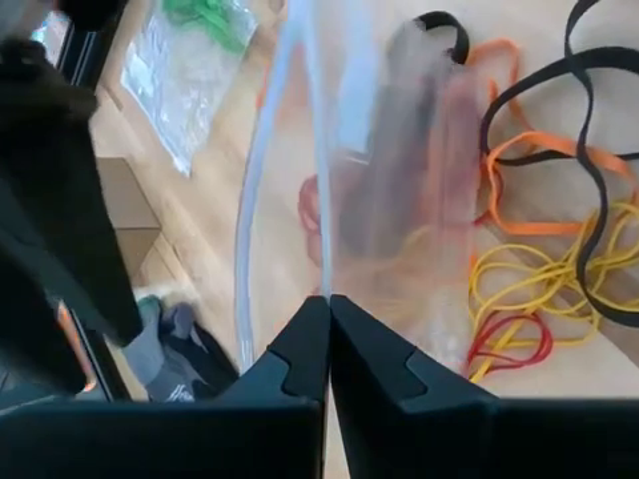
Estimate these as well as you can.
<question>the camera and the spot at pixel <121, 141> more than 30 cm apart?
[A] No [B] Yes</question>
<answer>B</answer>
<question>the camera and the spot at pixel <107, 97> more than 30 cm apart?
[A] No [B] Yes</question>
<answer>B</answer>
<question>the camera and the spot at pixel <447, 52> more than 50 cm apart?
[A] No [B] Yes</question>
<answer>A</answer>
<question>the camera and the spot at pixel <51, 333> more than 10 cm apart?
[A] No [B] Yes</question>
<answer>B</answer>
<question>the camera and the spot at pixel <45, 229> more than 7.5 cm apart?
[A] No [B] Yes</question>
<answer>B</answer>
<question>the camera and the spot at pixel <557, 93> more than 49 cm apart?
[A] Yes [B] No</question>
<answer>B</answer>
